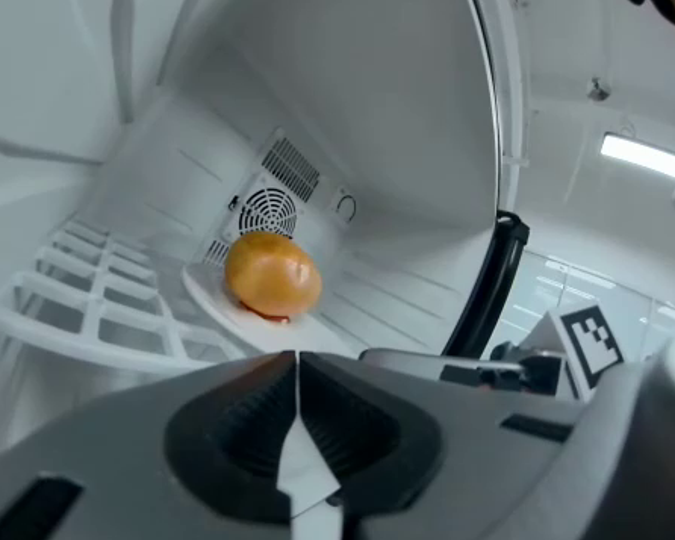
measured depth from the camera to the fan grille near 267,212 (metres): 0.258
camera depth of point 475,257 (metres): 0.296
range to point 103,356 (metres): 0.046
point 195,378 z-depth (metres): 0.069
